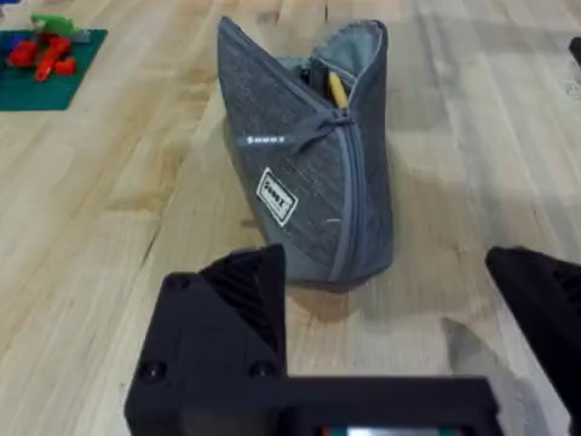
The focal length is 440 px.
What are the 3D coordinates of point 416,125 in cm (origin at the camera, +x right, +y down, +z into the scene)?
(11.4, -8.4, 40.0)

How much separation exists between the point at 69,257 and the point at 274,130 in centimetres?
16.2

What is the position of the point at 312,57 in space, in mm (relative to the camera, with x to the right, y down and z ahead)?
(20, -143, 396)

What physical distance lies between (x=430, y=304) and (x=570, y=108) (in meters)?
0.279

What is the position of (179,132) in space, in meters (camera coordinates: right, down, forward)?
(-0.098, -0.075, 0.390)

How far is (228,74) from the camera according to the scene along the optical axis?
319 millimetres

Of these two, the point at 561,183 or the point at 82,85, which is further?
the point at 82,85

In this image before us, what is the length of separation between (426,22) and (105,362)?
51.5 cm

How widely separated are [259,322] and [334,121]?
0.456 feet

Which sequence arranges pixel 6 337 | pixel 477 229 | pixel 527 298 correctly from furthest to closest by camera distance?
pixel 477 229, pixel 6 337, pixel 527 298

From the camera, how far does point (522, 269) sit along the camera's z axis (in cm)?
17.8

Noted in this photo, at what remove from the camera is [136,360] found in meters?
0.247

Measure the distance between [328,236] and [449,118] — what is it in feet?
0.746

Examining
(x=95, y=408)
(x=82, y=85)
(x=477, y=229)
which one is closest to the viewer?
(x=95, y=408)

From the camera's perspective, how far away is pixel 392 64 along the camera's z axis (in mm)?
473

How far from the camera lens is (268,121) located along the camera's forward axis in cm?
28.2

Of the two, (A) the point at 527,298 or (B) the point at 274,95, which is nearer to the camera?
(A) the point at 527,298

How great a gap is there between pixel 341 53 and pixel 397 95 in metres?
0.086

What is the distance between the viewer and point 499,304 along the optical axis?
0.274m

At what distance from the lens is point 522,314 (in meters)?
0.175

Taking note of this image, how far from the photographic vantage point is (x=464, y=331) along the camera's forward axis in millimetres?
261

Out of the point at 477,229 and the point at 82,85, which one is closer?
the point at 477,229

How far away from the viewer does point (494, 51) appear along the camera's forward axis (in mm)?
495
